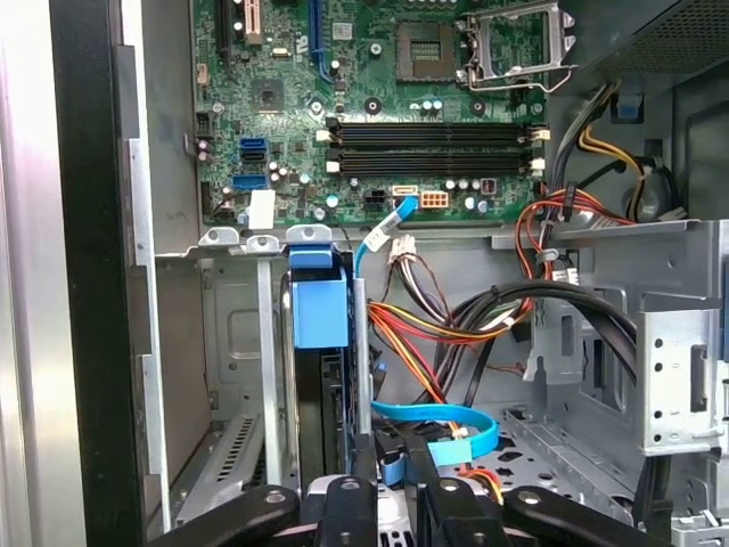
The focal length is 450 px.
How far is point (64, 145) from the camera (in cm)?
14.7
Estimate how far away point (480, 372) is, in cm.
33.4
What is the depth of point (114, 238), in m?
0.151
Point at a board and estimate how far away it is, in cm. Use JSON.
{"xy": [271, 96], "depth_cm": 30.4}
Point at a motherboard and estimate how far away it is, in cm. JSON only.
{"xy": [337, 105], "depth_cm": 30.9}
